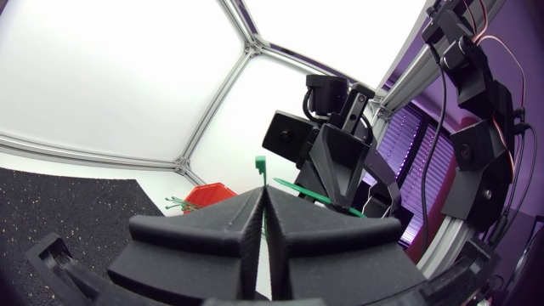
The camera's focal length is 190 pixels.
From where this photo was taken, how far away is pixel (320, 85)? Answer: 235 mm.
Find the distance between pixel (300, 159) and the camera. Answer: 196 mm.
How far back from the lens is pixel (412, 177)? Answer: 1993 mm.
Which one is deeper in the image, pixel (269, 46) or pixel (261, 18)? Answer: Pixel (269, 46).
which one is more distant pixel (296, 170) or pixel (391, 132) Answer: Pixel (391, 132).
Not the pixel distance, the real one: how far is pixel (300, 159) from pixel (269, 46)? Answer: 861 mm.
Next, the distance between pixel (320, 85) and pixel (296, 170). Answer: 624 mm.
